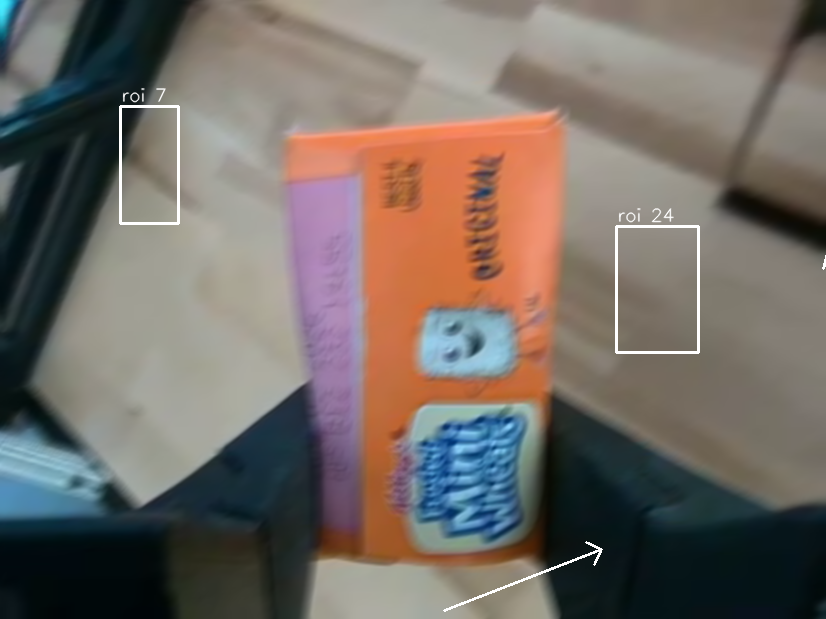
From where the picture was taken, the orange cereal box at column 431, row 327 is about 8.3 centimeters away.
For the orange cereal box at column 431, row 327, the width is 3.7 centimeters.
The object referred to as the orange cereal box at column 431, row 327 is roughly 6.6 centimeters long.
